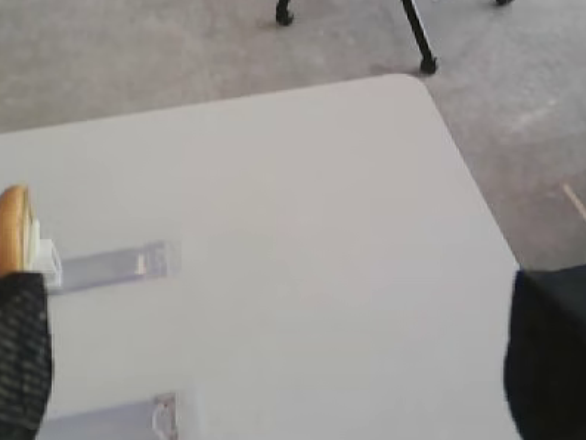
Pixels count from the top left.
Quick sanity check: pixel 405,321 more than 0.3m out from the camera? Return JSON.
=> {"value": true}
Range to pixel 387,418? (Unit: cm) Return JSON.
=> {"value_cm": 52}
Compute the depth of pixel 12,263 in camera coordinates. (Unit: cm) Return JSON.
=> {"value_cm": 55}
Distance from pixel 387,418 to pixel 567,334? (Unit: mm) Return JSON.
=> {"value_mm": 442}
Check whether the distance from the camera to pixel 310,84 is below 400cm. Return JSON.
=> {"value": true}
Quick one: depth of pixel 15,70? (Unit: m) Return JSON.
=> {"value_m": 2.14}
